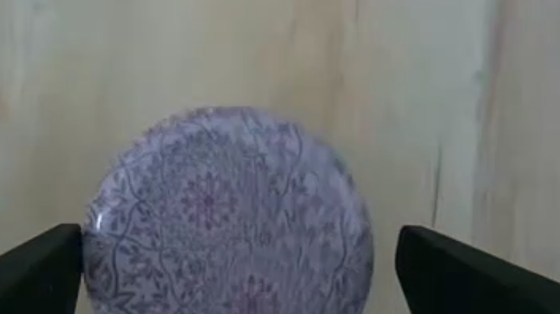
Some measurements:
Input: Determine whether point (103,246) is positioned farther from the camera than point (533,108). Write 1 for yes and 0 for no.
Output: 0
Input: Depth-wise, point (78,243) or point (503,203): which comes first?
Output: point (78,243)
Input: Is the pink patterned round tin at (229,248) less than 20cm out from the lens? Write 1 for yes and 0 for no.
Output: 1
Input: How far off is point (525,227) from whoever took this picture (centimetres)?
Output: 16.2
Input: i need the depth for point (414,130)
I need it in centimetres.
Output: 15.7
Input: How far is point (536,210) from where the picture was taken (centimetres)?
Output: 16.3
